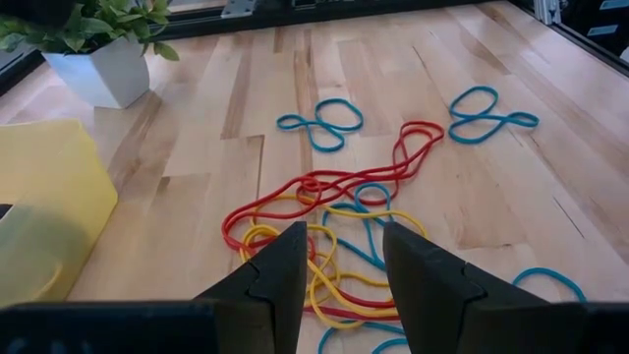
- the translucent yellow bin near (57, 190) left/right of gripper: left
- gripper advance to level with the translucent yellow bin (centimeters): 8
